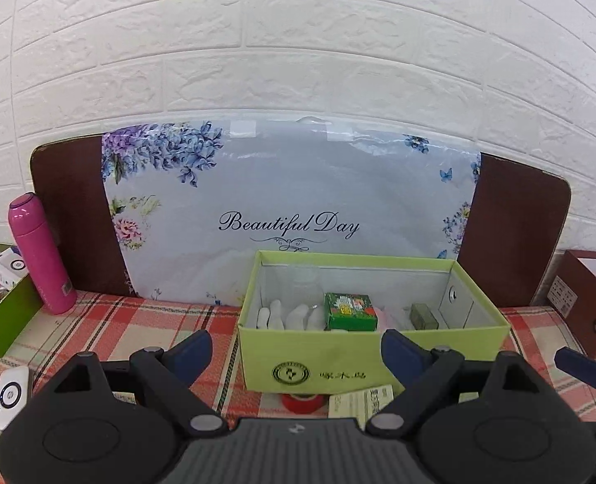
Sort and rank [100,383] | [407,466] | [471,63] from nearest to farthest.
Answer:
1. [407,466]
2. [100,383]
3. [471,63]

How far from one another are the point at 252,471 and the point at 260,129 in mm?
327

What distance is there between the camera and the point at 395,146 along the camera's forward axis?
0.328 meters

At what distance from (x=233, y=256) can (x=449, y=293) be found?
1.007 ft

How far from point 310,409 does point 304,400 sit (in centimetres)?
1.4

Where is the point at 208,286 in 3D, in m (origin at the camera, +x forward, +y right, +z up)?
(0.421, -0.128, -0.062)

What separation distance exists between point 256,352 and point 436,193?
27.9 centimetres

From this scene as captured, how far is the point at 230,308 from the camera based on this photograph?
42.6 centimetres

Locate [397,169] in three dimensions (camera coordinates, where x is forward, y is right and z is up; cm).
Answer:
(34.0, 11.7, 8.6)

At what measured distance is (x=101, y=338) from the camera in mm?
345

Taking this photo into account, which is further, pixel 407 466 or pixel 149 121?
pixel 149 121

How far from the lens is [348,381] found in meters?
0.278

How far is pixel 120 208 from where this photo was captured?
1.165ft

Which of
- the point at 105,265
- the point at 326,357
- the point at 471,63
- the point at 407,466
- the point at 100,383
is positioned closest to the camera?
the point at 407,466

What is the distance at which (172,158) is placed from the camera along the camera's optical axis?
0.331 m

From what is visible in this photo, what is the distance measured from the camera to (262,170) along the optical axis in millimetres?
342

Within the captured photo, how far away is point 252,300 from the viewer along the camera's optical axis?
0.997 ft

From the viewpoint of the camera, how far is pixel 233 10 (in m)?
0.270

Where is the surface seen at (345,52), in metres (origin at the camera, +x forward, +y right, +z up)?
(0.297, 0.053, 0.215)

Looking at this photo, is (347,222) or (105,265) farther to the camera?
(105,265)

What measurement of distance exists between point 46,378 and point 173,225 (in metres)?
0.275

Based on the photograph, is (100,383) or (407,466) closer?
(407,466)

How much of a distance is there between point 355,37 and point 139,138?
0.914 feet
